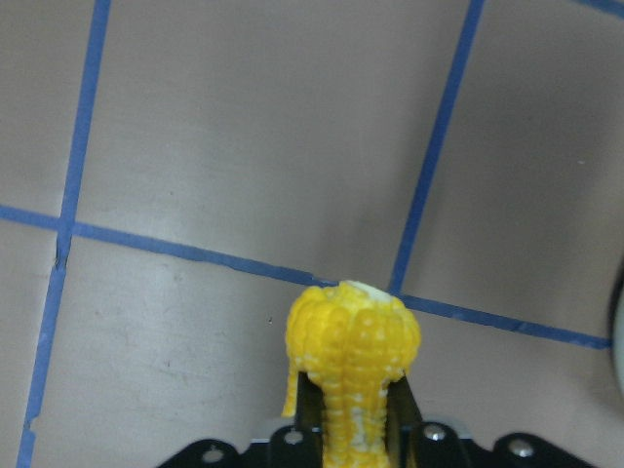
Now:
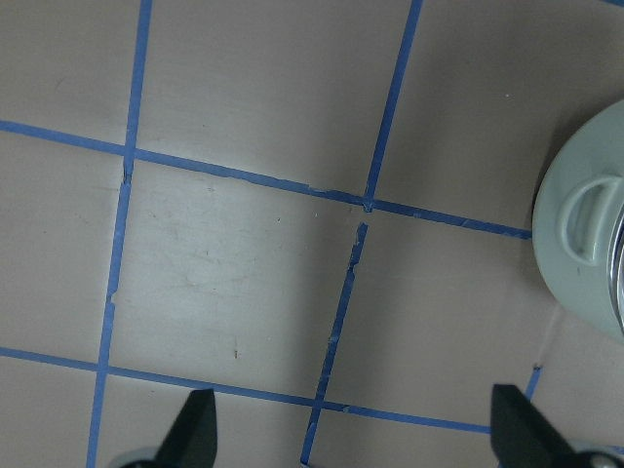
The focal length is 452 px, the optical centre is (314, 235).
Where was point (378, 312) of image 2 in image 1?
hidden
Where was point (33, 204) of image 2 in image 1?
out of view
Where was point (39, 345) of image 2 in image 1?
out of view
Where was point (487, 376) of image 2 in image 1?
out of view
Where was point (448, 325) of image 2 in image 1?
hidden
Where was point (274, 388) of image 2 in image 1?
out of view
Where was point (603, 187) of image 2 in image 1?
out of view
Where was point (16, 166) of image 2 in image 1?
out of view
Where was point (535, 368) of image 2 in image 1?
out of view
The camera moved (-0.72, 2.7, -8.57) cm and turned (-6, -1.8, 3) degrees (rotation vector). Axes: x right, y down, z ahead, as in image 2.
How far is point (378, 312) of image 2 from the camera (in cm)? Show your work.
In image 1: hidden, so can't triangulate
Estimated depth ≈ 48.9 cm
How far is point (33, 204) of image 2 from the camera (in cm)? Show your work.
In image 1: out of view, so can't triangulate
Estimated depth ≈ 44.3 cm
